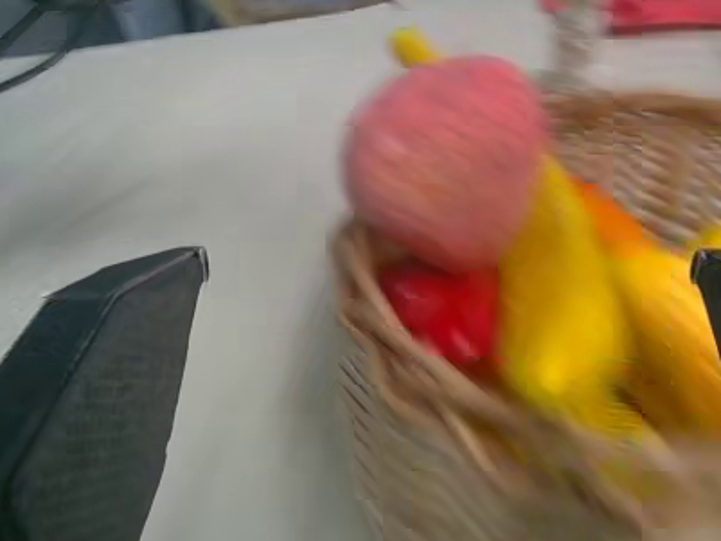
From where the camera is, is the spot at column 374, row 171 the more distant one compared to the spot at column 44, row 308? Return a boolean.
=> true
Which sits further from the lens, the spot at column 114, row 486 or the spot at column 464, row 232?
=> It would be the spot at column 464, row 232.
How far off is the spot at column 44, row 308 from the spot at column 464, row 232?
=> I'd say 5.8 inches.
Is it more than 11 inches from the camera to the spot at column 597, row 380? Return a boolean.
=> false
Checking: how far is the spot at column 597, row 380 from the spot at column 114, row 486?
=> Straight line: 5.7 inches.
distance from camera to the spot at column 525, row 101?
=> About 8.0 inches.
